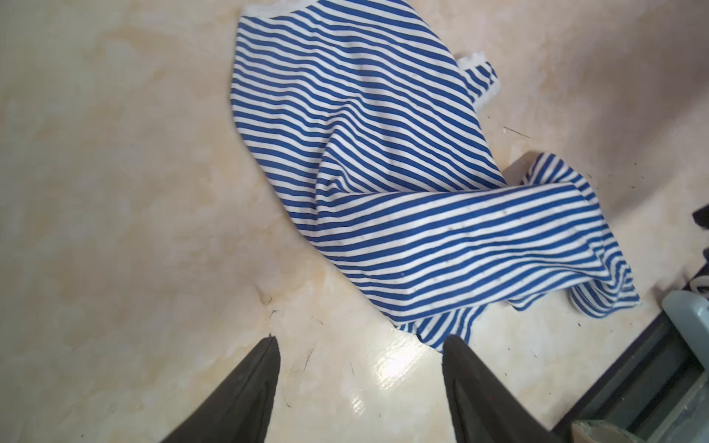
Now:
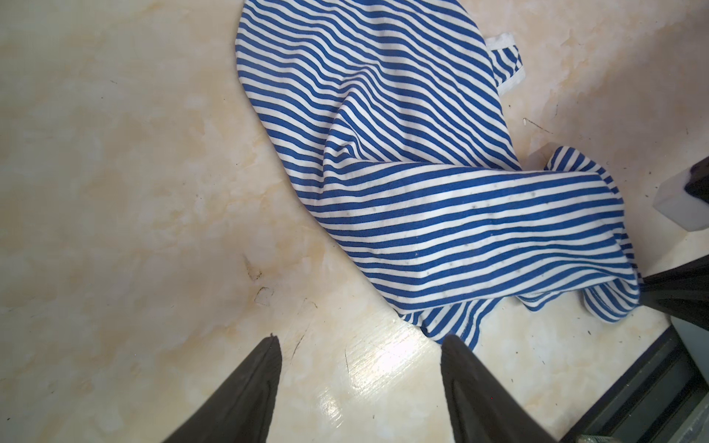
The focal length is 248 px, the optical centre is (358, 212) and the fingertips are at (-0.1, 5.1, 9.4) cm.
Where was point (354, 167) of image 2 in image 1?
[343, 201]
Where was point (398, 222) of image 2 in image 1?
[384, 248]
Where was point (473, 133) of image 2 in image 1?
[453, 151]
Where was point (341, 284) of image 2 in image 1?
[342, 301]
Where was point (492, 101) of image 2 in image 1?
[469, 118]
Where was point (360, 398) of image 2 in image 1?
[367, 400]
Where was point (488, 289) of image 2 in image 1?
[472, 299]
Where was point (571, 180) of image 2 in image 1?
[543, 194]
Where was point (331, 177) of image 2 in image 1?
[323, 211]
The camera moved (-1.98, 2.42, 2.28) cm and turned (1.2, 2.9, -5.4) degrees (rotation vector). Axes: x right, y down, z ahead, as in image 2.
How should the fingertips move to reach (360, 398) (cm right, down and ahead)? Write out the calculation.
In image 1: (367, 400)
Lens distortion: small
With the camera's turn undone = (367, 400) rotated by (-1.2, -2.9, 5.4) degrees = (336, 408)
Disparity in x = 336 − 360 = -24 px
Pixels from centre = 336 − 358 = -22 px
Depth = (focal length × move right − pixels from centre × move ahead) ÷ disparity = (248 × (-1.98) − (-22) × 2.28) ÷ (-24) = (-491.04 − (-50.16)) ÷ (-24) = -440.88 ÷ (-24) = 18.4 cm
Right of the camera ≈ 0.2 cm
Down from the camera ≈ 13.0 cm
From the fingertips = (right, down, depth) − fingertips = (0.2, 13.0, 18.4) − (-0.1, 5.1, 9.4) = (0.3, 7.9, 9.0) cm
Between the fingers? no
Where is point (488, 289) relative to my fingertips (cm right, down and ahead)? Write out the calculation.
In image 1: (472, 299)
Lens distortion: small
With the camera's turn undone = (472, 299) rotated by (-1.2, -2.9, 5.4) degrees = (449, 313)
Disparity in x = 449 − 488 = -39 px
Pixels from centre = 449 − 358 = 91 px
Depth = (focal length × move right − pixels from centre × move ahead) ÷ disparity = (248 × (-1.98) − 91 × 2.28) ÷ (-39) = (-491.04 − 207.48) ÷ (-39) = -698.52 ÷ (-39) = 17.9 cm
Right of the camera ≈ 9.4 cm
Down from the camera ≈ 5.3 cm
From the fingertips = (right, down, depth) − fingertips = (9.4, 5.3, 17.9) − (-0.1, 5.1, 9.4) = (9.5, 0.2, 8.5) cm
Between the fingers? no
